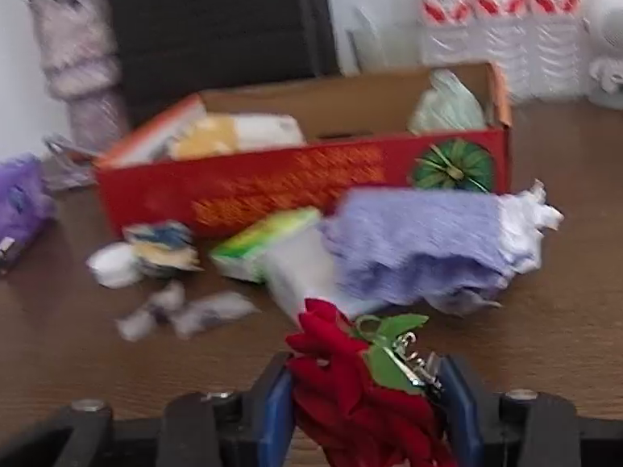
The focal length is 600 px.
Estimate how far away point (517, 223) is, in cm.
34.4
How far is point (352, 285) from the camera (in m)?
0.292
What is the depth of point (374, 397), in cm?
12.1
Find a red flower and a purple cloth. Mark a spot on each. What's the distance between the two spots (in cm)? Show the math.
Red flower: pixel (366, 427), depth ≈ 12.1 cm
Purple cloth: pixel (397, 246), depth ≈ 29.2 cm
Offset across the image ≈ 3.5 cm
Depth offset = 29.2 - 12.1 = 17.1 cm
Total distance = sqrt(offset across the image^2 + depth offset^2) = sqrt(3.5^2 + 17.1^2) = 17.5 cm
